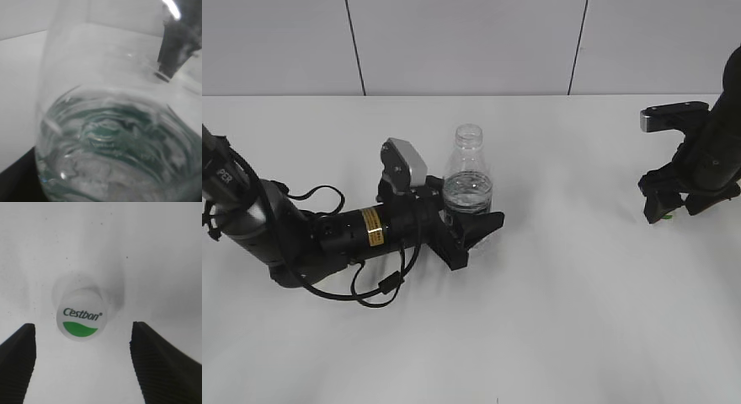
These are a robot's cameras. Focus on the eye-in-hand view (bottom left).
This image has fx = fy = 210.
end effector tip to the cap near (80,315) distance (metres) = 0.016
